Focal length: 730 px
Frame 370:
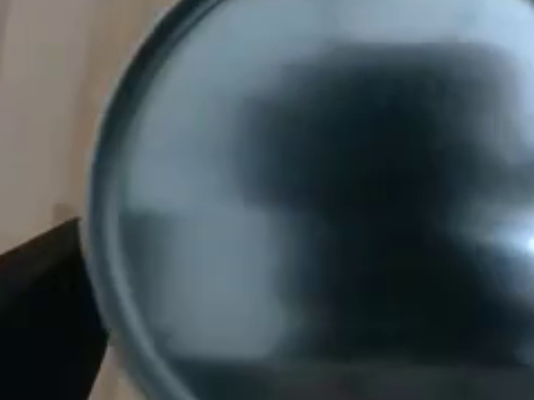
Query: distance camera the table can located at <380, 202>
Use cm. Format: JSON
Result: {"value_cm": 7.6}
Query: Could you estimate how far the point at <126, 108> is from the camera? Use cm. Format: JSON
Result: {"value_cm": 8.0}
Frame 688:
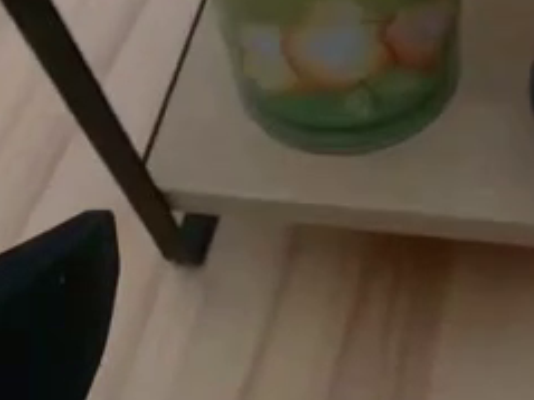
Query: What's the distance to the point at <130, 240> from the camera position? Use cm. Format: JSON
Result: {"value_cm": 23.9}
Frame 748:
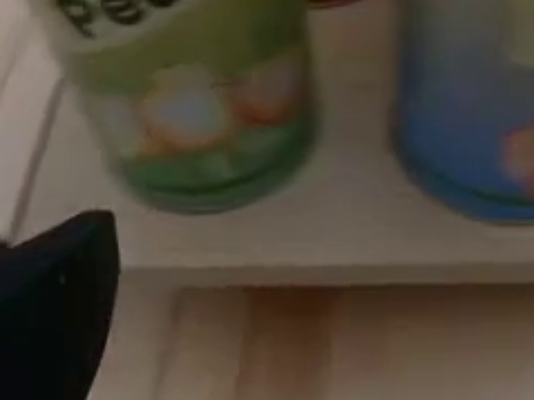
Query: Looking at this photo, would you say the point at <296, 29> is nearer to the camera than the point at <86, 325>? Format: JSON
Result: {"value": false}
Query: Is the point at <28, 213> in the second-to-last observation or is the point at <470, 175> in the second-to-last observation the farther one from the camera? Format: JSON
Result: {"value": "point at <28, 213> in the second-to-last observation"}
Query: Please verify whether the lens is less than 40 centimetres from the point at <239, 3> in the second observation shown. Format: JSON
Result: {"value": true}
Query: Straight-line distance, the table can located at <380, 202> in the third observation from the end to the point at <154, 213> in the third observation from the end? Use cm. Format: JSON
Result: {"value_cm": 2.4}
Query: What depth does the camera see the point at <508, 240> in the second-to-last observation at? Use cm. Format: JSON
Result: {"value_cm": 18.2}
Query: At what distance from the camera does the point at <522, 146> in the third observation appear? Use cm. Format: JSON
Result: {"value_cm": 15.8}
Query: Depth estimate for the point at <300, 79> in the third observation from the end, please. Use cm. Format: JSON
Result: {"value_cm": 7.7}
